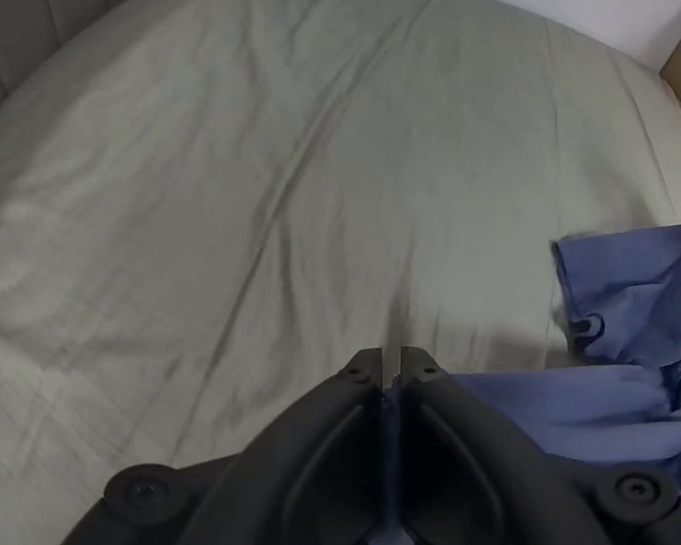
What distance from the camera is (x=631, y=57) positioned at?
0.63 m

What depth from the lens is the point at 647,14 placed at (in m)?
0.50

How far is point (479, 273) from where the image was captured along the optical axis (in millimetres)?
281

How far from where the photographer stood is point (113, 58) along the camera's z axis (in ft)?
1.27

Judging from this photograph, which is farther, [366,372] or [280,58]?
[280,58]

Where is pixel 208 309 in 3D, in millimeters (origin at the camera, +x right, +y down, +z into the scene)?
(-100, 30, 252)

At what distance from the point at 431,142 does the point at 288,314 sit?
0.770 ft

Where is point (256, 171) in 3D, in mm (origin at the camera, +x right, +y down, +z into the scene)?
(-80, -92, 309)

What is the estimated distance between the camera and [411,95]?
14.88 inches

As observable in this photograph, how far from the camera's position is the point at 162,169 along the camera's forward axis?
0.30 m

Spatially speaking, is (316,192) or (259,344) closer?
(259,344)

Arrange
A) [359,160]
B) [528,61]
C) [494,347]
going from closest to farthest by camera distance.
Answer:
[494,347] < [359,160] < [528,61]

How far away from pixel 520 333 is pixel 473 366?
0.05m

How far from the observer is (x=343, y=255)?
28.0 cm

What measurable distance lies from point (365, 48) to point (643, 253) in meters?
0.44

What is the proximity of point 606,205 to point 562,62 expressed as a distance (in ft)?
1.27

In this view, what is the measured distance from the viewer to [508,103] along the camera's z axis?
1.298 feet

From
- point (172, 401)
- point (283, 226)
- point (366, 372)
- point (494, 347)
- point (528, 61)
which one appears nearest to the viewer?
point (366, 372)

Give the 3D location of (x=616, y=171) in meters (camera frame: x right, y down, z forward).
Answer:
(0.381, -0.127, 0.360)

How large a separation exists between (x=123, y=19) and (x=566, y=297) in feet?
2.69

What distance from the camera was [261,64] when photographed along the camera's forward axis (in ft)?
1.26

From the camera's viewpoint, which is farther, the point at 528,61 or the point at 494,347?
the point at 528,61

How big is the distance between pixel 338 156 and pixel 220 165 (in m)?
0.12
